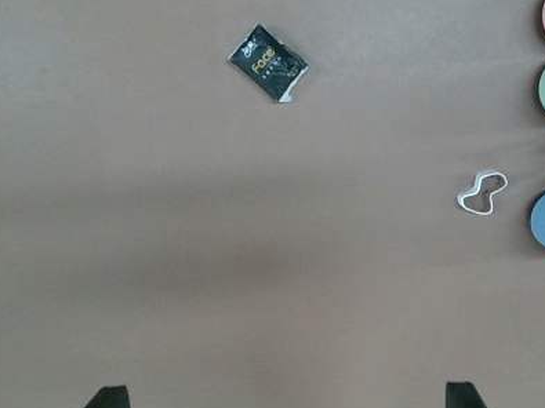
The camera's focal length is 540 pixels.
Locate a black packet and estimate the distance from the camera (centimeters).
268,68, 60.5 cm
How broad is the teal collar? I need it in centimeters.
I can't find the teal collar in this picture.
